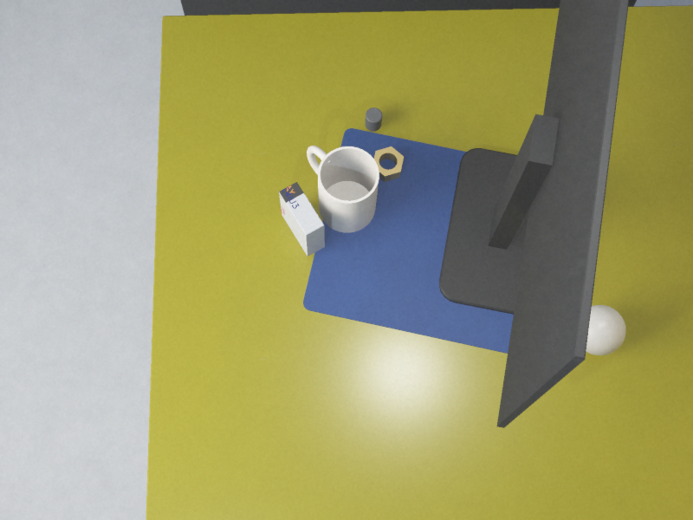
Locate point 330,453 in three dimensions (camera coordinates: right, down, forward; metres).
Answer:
(-0.020, 0.238, 1.168)

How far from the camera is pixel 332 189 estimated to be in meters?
1.271

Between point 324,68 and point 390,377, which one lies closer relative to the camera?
point 390,377

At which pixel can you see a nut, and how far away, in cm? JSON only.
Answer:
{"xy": [391, 156], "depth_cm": 128.0}

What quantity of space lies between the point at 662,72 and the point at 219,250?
26.29 inches

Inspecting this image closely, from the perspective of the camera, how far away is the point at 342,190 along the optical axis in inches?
50.03

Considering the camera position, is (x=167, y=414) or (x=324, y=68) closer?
(x=167, y=414)

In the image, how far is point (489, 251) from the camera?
4.069ft

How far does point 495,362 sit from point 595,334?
0.428ft

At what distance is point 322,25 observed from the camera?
1356 mm

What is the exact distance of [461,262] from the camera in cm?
123.5

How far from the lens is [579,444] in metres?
1.176

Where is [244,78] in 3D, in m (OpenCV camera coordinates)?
(-0.142, -0.253, 1.328)

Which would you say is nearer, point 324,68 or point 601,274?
point 601,274

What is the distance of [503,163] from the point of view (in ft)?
4.199

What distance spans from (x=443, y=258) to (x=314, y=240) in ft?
0.569

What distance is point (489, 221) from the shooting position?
4.113ft

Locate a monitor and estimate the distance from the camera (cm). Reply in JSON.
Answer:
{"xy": [556, 203], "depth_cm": 92.0}

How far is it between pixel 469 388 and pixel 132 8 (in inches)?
60.05
